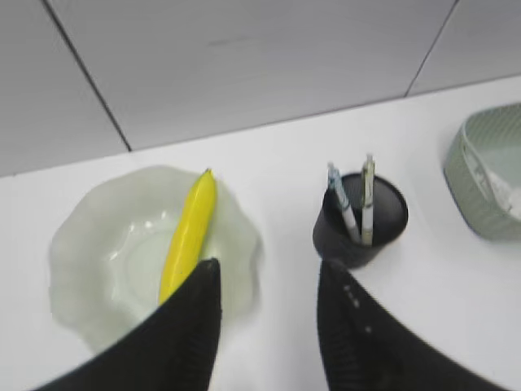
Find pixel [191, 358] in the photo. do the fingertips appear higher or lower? Higher.
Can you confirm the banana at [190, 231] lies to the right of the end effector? No.
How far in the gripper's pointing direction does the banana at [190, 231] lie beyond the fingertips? Around 28.0 centimetres.
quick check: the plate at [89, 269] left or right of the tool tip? Left.
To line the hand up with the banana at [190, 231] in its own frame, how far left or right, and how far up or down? 8.0 centimetres left, 12.9 centimetres down.
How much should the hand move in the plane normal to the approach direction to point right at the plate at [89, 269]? 19.3 centimetres left, 17.5 centimetres down.
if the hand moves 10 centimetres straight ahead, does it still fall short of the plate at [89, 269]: Yes.
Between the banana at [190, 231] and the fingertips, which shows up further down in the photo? The fingertips.
